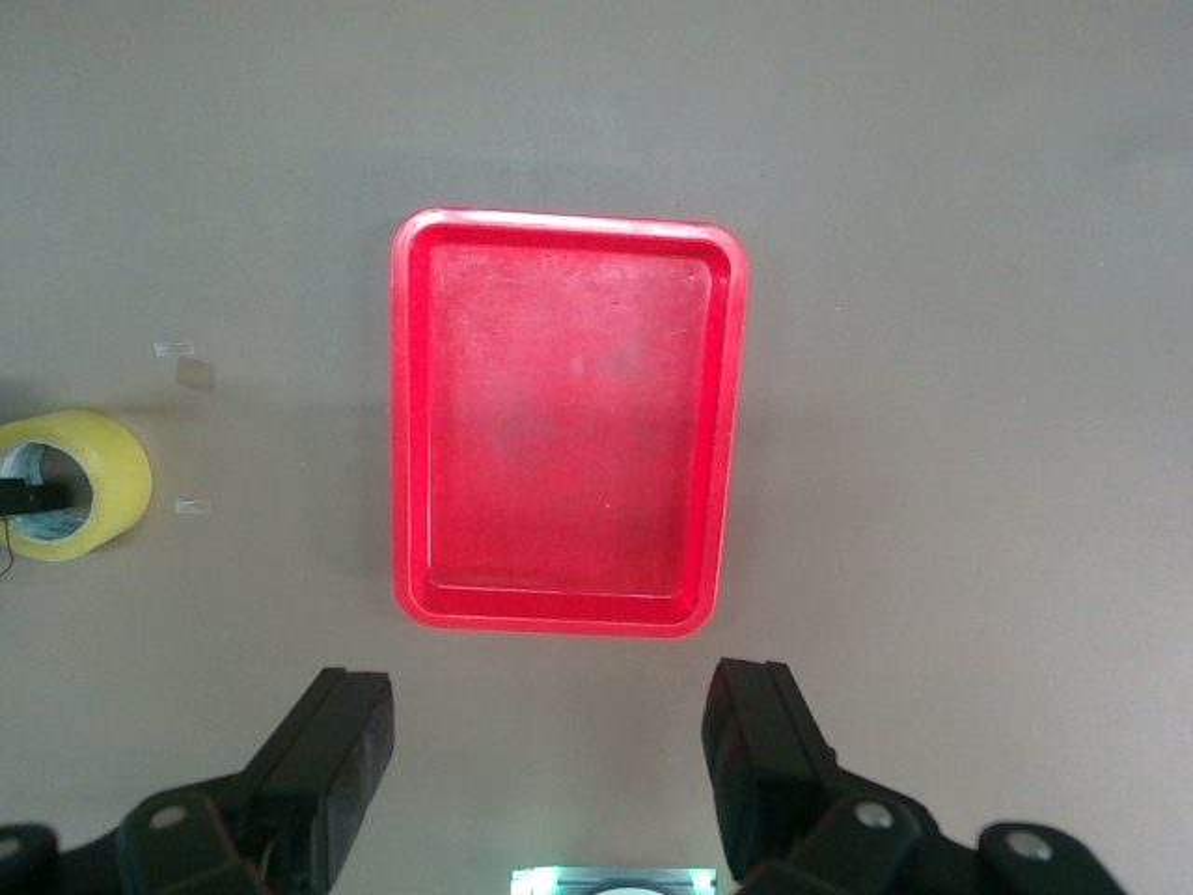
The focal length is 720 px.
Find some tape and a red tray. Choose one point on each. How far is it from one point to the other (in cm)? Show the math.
Tape: at (84, 489), depth ≈ 59.3 cm
Red tray: at (554, 224), depth ≈ 53.2 cm
Offset in the image plane ≈ 44.2 cm
Depth offset = 59.3 − 53.2 = 6.1 cm
Distance = √(offset in the image plane² + depth offset²) = √(44.2² + 6.1²) = 44.6 cm
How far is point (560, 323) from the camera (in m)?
0.568
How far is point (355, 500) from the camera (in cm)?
60.0
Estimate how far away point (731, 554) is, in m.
0.616
